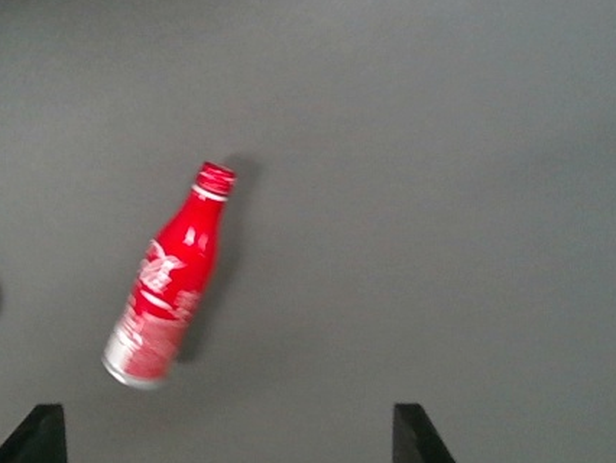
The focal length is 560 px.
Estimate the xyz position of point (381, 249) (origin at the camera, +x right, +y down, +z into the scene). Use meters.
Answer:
(0.058, 0.014, 0.459)

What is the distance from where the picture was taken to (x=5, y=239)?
17.08 inches

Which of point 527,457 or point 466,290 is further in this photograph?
point 527,457

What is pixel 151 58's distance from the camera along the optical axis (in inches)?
16.14

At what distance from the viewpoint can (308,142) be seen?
0.434 meters

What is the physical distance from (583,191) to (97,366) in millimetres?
425

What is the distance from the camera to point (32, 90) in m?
0.408

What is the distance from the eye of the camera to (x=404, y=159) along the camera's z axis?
443 millimetres

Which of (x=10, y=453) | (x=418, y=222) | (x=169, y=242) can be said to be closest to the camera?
(x=10, y=453)

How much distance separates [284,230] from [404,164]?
0.108 meters

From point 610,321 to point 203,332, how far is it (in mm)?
343

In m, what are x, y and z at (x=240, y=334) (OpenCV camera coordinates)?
(-0.057, 0.087, 0.468)

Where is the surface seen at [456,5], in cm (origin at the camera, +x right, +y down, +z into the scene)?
(10.9, -16.8, 41.9)

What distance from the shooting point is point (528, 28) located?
427mm

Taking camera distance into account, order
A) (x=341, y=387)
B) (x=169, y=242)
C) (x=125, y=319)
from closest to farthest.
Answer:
(x=169, y=242)
(x=125, y=319)
(x=341, y=387)

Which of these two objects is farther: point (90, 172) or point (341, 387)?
point (341, 387)

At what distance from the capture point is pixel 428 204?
1.487 ft

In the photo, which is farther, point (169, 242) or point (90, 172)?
point (90, 172)

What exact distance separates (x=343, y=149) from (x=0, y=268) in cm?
29.6

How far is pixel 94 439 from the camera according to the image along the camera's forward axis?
0.482 metres

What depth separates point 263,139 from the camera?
0.431 meters

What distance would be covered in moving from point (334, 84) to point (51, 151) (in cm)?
22.7

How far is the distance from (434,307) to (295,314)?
0.115 meters
